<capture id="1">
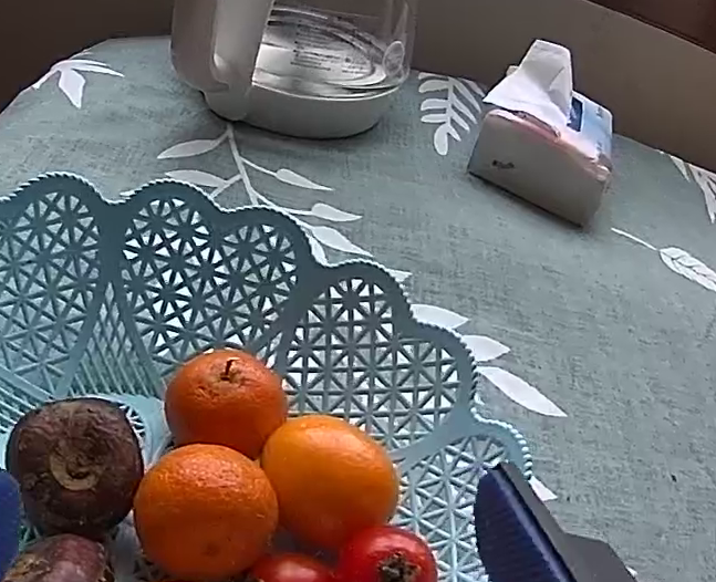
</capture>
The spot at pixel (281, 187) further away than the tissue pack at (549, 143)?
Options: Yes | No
No

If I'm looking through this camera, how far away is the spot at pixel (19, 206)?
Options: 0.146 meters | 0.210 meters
0.210 meters

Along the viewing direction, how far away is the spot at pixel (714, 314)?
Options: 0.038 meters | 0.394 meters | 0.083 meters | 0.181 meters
0.394 meters

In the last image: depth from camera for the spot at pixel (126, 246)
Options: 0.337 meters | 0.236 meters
0.236 meters

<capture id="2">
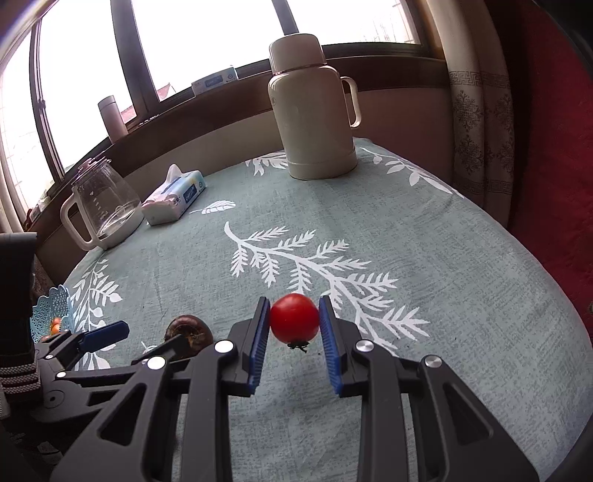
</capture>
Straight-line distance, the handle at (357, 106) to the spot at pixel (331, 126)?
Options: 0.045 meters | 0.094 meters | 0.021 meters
0.094 meters

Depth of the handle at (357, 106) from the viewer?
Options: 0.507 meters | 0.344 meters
0.344 meters

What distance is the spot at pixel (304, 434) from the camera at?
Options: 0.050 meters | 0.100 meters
0.100 meters

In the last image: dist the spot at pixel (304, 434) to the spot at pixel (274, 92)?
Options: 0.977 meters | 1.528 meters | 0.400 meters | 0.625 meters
0.400 meters

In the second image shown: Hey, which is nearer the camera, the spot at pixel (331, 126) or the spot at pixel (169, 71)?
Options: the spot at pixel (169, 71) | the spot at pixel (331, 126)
the spot at pixel (331, 126)

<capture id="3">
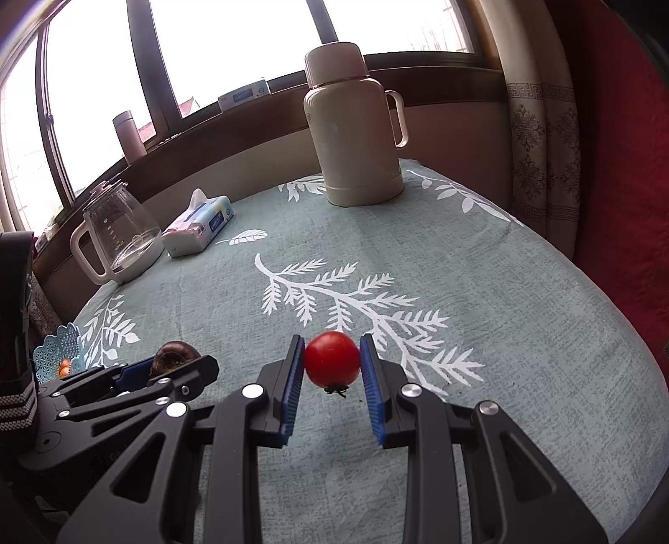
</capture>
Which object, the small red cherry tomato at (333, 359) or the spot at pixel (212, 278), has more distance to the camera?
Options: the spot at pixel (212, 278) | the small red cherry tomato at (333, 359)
the spot at pixel (212, 278)

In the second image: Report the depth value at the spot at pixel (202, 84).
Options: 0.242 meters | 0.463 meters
0.463 meters

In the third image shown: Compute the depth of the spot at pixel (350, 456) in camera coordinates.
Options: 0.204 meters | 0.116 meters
0.116 meters

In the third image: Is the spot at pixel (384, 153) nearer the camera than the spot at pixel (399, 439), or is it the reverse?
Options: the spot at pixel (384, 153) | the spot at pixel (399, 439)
the spot at pixel (399, 439)

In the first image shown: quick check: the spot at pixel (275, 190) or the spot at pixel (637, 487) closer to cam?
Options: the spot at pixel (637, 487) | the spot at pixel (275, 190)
the spot at pixel (637, 487)

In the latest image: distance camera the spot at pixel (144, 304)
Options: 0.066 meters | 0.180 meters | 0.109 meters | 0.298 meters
0.298 meters

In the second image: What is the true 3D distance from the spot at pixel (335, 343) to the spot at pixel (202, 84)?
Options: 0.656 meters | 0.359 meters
0.656 meters

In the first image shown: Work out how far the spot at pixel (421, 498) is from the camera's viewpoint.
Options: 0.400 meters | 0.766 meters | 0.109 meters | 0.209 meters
0.209 meters

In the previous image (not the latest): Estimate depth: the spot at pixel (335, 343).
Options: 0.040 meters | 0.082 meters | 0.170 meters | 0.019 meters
0.082 meters

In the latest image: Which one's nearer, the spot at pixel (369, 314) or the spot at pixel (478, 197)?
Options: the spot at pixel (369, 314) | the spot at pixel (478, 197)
the spot at pixel (369, 314)

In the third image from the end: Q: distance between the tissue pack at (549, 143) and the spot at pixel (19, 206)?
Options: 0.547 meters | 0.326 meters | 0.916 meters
0.326 meters

